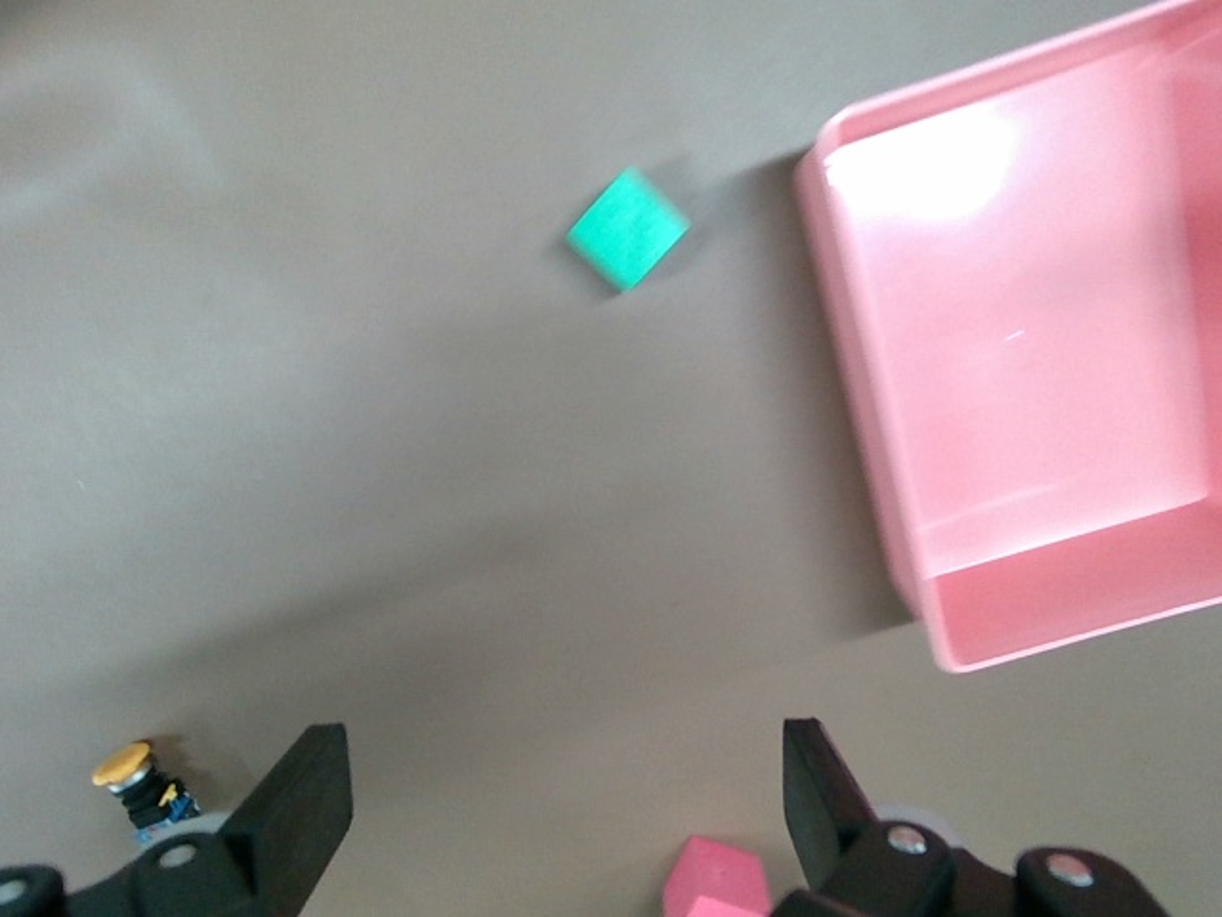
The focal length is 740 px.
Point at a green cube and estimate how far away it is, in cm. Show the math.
Location: (631, 228)
Edge pixels: (594, 266), (661, 195)
Size in pixels = √((661 - 594)² + (266 - 195)²) = 98 px
Real size ≈ 5.4 cm
Depth = focal length × real size / size in pixels = 740 × 5.4 / 98 = 40.8 cm
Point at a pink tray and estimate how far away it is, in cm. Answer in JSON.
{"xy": [1016, 211], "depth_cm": 45.7}
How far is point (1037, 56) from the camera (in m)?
0.35
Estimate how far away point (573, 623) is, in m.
0.54
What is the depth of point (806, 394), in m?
0.49
